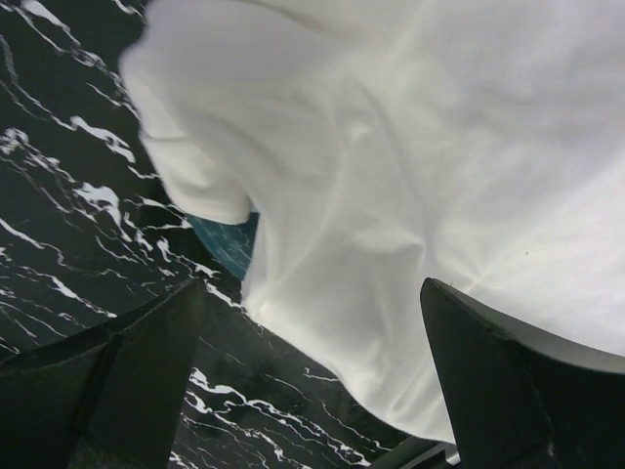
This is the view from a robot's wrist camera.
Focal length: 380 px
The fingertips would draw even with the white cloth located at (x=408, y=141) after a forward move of 7.5 centimetres.
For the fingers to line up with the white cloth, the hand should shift 4.7 centimetres to the right.
